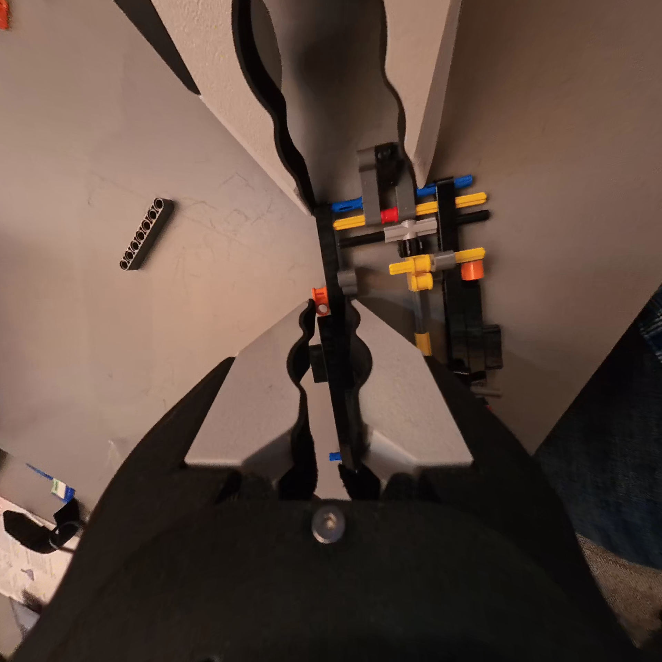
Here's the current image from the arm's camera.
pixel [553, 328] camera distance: 137 millimeters.
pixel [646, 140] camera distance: 111 millimeters.
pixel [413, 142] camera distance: 102 millimeters.
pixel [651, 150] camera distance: 112 millimeters.
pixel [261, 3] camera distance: 110 millimeters.
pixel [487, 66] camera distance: 117 millimeters.
